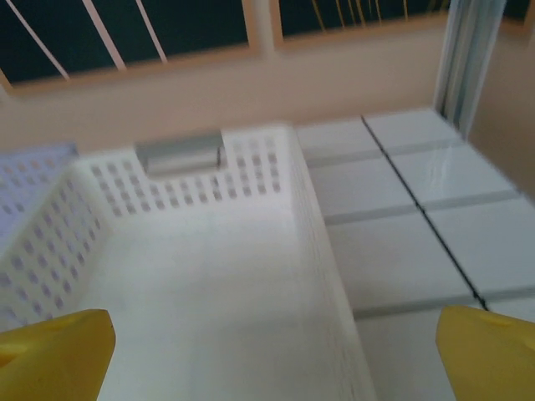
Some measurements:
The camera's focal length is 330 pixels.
TCP to the lilac basket at (25,167) along tool axis = 25 centimeters
required lateral move for the lilac basket at (25,167) = left
